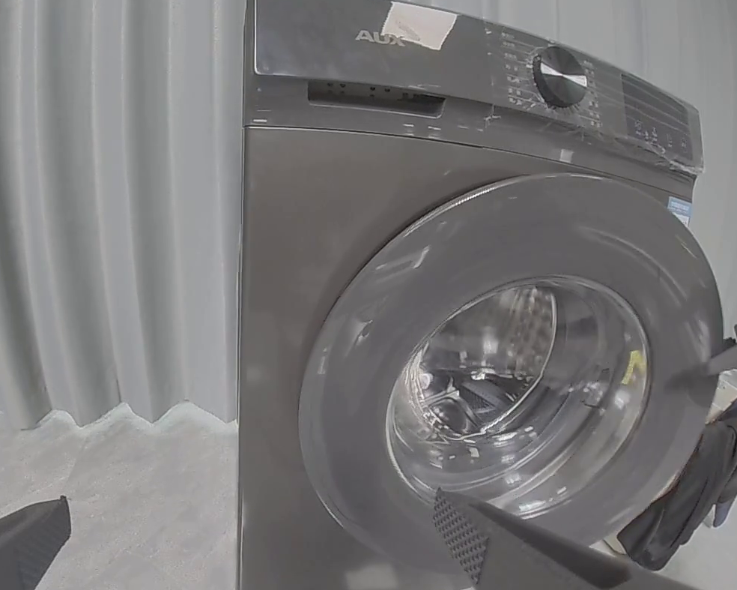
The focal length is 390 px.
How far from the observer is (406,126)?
334 millimetres

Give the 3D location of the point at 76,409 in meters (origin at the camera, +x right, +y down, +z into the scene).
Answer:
(-0.728, 0.302, 0.779)

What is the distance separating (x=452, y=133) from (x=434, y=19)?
0.10 m

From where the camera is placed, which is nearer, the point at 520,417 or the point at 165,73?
the point at 520,417

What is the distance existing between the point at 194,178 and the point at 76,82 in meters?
0.35

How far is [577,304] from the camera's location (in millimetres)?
511

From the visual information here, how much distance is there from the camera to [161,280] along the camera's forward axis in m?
0.81

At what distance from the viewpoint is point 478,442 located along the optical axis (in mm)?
561

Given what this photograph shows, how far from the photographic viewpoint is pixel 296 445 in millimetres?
407

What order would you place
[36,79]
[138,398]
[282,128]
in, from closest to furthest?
[282,128] < [36,79] < [138,398]

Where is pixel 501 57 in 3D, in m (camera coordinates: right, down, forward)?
(0.135, -0.216, 0.340)

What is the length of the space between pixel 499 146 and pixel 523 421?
39.1cm

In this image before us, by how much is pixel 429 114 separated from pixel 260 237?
0.606ft

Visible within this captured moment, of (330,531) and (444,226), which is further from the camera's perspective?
(330,531)

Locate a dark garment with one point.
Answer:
(702, 489)

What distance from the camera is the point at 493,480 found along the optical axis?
0.52 metres

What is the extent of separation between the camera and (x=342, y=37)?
292 millimetres

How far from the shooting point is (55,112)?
59.7 cm
